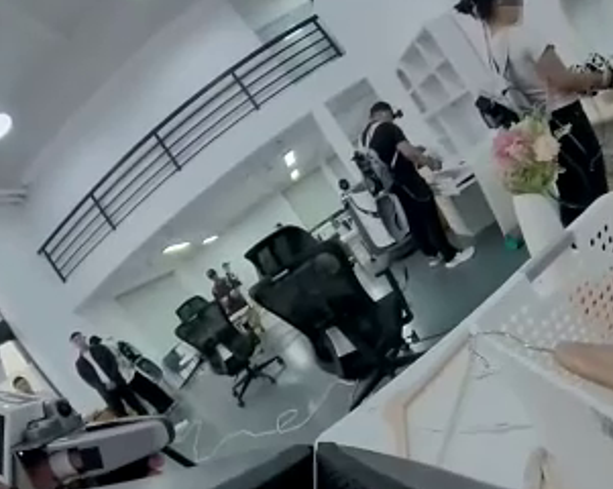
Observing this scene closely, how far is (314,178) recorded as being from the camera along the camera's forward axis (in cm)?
525.5

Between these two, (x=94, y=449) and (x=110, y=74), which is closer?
(x=94, y=449)

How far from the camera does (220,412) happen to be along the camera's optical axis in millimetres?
2873

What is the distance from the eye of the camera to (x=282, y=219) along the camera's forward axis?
5282mm

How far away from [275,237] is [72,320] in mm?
5225

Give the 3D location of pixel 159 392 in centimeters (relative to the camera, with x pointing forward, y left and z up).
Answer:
(389.6, 215.5, -207.6)

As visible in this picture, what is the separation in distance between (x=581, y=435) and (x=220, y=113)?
504.0 cm

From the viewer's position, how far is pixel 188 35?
170.07 inches

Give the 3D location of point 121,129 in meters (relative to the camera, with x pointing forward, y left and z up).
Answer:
(4.455, 2.903, 1.888)

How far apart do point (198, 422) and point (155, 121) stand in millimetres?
4295

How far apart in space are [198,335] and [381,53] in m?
3.671

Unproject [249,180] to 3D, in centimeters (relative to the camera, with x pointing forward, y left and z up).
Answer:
(512.7, 94.5, 107.6)

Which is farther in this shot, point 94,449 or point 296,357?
point 296,357

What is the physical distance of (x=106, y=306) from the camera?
5007 mm

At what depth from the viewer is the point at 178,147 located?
4.522 metres

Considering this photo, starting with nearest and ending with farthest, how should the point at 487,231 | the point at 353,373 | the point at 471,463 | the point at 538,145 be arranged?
the point at 471,463, the point at 538,145, the point at 353,373, the point at 487,231

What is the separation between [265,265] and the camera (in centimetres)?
131.4

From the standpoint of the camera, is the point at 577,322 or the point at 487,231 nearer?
the point at 577,322

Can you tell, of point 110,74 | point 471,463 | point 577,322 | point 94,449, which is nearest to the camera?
point 94,449

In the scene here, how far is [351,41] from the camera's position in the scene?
380.5 centimetres

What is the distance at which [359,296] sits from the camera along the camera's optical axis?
1.372 metres

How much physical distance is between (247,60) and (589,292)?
517.5 cm

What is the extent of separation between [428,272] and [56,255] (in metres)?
5.895
